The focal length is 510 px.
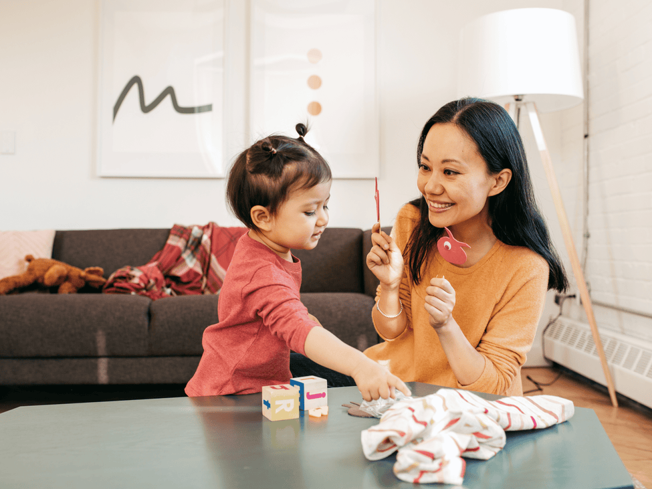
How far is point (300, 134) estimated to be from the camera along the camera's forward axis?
115 centimetres

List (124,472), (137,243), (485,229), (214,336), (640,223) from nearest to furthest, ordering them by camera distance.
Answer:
(124,472) < (214,336) < (485,229) < (640,223) < (137,243)

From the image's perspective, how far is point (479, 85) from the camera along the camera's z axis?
7.64 feet

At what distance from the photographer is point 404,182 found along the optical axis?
3209mm

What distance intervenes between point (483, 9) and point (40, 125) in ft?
9.29

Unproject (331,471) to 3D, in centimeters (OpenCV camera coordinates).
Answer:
(1, 25, 55)

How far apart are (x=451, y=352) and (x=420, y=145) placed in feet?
1.74

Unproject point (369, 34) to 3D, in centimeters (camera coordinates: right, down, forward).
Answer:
(27, -131, 317)

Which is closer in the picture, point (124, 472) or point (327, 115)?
point (124, 472)

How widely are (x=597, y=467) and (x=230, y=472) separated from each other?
0.41 m

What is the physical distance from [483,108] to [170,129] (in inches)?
96.1

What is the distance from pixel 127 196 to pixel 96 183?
0.66 feet

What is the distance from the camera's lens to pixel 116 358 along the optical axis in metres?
2.18

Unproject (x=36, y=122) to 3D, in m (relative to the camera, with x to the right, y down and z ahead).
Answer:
(-1.76, -0.74, 3.07)

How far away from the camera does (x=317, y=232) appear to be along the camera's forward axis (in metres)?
1.04

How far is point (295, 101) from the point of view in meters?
3.13

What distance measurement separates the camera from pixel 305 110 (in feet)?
10.3

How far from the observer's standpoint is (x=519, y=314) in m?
1.06

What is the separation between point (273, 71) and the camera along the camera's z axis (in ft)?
10.2

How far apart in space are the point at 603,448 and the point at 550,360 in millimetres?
2683

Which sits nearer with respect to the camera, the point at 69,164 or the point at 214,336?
the point at 214,336

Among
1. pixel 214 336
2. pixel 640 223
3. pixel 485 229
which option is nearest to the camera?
pixel 214 336

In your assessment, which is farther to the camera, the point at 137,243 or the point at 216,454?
the point at 137,243
